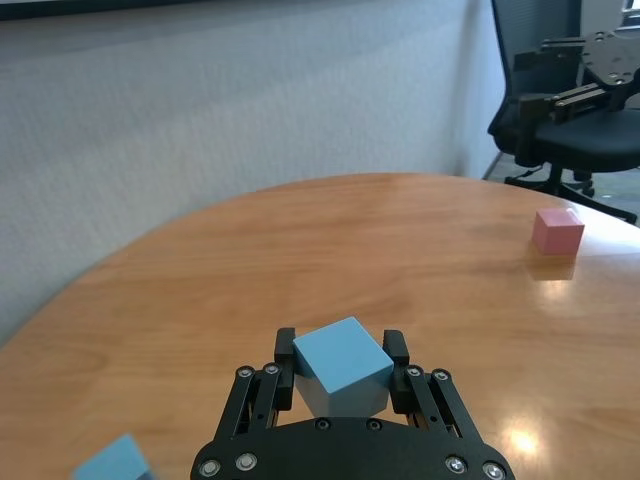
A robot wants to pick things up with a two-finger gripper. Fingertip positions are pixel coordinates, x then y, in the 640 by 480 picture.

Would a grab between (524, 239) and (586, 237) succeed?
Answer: Yes

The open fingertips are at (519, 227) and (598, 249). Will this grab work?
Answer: Yes

